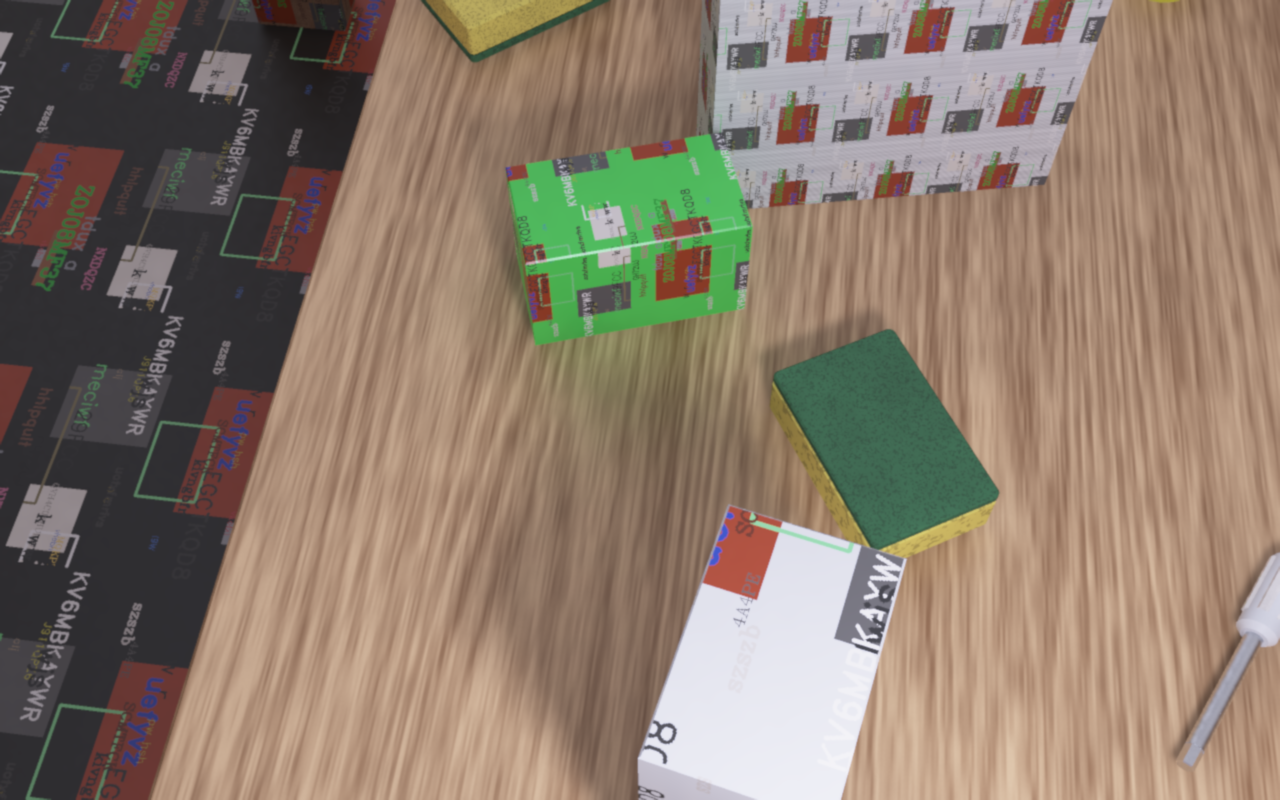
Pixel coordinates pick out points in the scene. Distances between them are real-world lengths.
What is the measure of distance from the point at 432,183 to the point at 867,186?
25.0 cm

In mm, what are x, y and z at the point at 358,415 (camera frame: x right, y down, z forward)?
(-147, 8, 729)

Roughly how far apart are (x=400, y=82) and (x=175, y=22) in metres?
1.35

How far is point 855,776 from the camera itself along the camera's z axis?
0.63 meters

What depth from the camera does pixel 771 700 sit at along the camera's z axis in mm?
465

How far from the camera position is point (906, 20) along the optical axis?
687 millimetres

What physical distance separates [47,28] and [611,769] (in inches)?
70.33

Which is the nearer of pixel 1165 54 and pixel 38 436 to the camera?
pixel 1165 54

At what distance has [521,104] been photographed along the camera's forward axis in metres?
0.84

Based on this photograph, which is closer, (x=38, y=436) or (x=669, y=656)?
(x=669, y=656)

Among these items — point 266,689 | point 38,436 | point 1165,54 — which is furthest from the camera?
point 38,436

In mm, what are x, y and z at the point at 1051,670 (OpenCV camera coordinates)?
(193, 127, 654)

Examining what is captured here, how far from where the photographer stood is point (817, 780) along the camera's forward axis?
451 millimetres

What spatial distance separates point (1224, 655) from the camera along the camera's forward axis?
2.157ft

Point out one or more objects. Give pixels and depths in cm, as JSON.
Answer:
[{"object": "screwdriver", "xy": [1254, 636], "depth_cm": 64.7}, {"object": "box", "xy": [630, 237], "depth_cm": 69.8}]

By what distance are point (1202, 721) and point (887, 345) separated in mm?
230

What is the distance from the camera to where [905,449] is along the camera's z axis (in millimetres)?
680

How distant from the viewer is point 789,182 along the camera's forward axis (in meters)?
0.78
